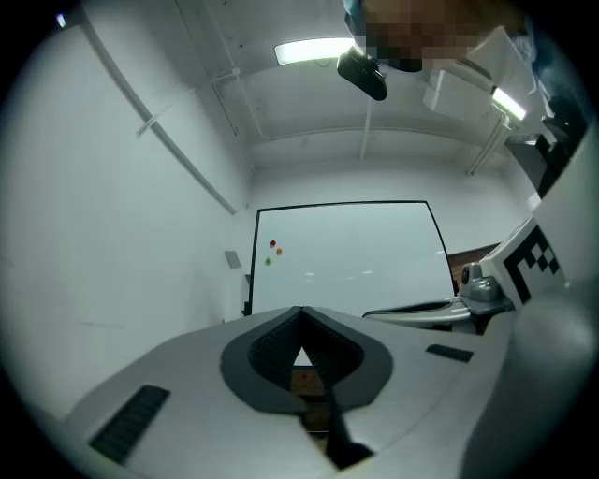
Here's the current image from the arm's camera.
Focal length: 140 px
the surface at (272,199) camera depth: 1.795 metres
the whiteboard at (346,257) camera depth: 0.711 metres
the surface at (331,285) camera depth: 0.667 metres
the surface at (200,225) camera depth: 1.083 metres
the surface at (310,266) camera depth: 0.717 metres
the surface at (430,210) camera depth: 0.748 metres
